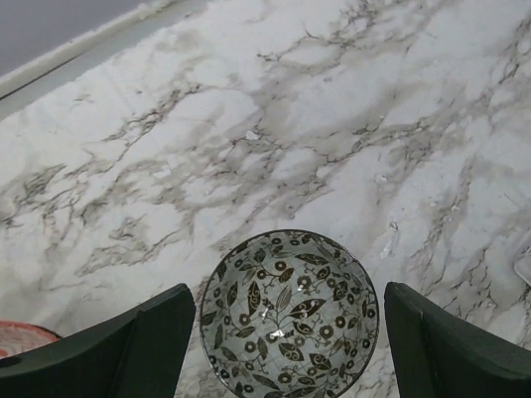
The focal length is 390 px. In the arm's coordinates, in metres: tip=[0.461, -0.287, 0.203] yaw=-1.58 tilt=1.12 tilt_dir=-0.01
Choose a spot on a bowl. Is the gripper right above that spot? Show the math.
Bowl: at (289, 308)
Spot straight below the gripper: (294, 317)
Error right in the image ≈ -0.004 m
Error up in the image ≈ 0.007 m
Image right, in the arm's axes = (cos(yaw), sin(yaw)) = (cos(-1.58), sin(-1.58)) = (-0.009, -1.000)
Image up, in the arm's axes = (-sin(yaw), cos(yaw)) = (1.000, -0.009)
Move = error right × image right + error up × image up = -0.004 × (-0.009, -1.000) + 0.007 × (1.000, -0.009) = (0.007, 0.004) m
Goal = tip + move = (0.461, -0.287) + (0.007, 0.004) = (0.468, -0.283) m
Distance to move = √(0.007² + 0.004²) = 0.008 m
Lined up (within 0.02 m)? 0.008 < 0.02, so yes
